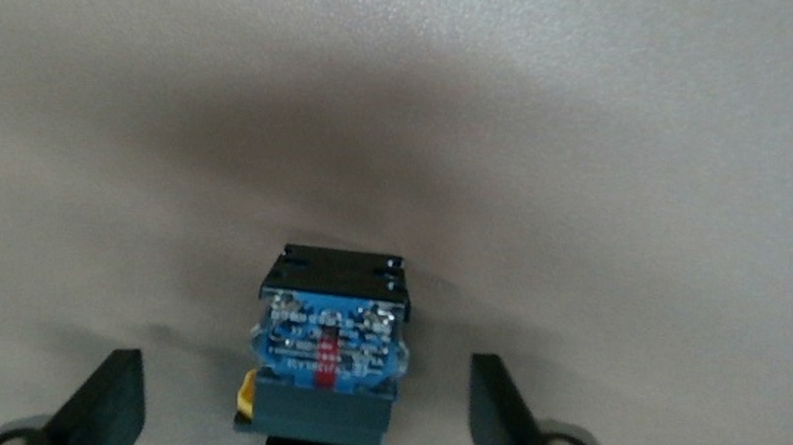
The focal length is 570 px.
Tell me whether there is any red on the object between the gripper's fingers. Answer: Yes, there is.
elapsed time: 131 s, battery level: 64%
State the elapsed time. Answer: 131 s
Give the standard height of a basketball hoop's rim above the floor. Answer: 10 feet (about 3.05 m)
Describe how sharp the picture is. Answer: Somewhat blurry and grainy.
Range to the point at (325, 358)? Use centimeters. A rough figure will do. Say it as you would aloud. Answer: Thirteen centimetres.
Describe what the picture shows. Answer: A small blocky object with a black top, a blue middle with a red mark, and a dark lower part sits on a plain greyish surface between two dark gripper fingers.
